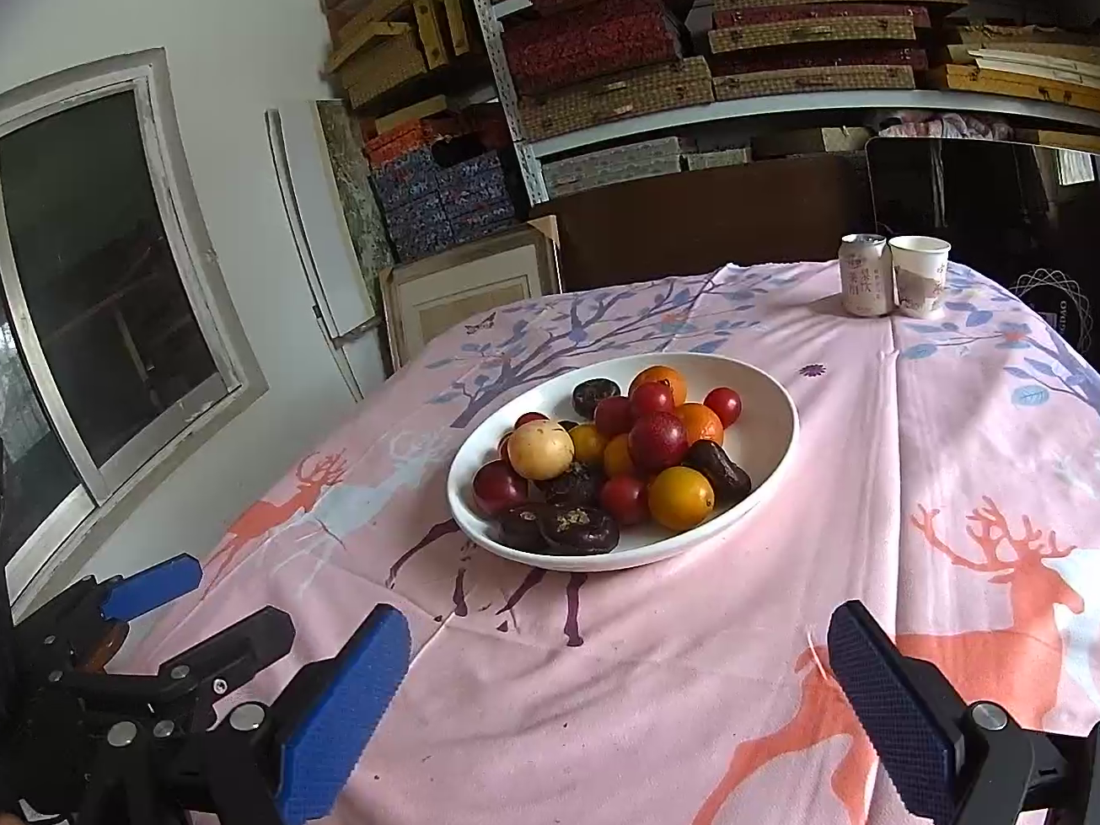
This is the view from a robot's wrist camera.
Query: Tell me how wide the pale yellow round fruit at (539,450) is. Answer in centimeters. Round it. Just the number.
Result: 5
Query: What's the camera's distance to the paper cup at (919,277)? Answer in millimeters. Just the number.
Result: 477
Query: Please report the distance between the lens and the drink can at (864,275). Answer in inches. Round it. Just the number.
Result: 20
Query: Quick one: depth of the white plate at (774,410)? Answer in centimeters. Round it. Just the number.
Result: 37
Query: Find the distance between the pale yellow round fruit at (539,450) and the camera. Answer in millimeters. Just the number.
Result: 332
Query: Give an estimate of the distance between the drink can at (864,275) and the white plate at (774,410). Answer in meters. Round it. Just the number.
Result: 0.28
